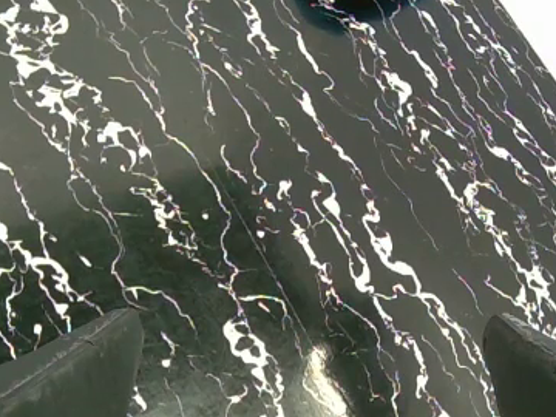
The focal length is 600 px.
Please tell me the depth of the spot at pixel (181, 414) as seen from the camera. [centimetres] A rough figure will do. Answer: Approx. 43 cm
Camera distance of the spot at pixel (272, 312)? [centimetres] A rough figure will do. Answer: Approx. 49 cm
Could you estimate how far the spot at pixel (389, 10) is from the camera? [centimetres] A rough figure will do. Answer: Approx. 71 cm
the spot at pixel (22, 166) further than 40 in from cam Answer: No
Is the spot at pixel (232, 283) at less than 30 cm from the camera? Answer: No
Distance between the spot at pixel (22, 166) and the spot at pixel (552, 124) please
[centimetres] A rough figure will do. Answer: Approx. 61 cm
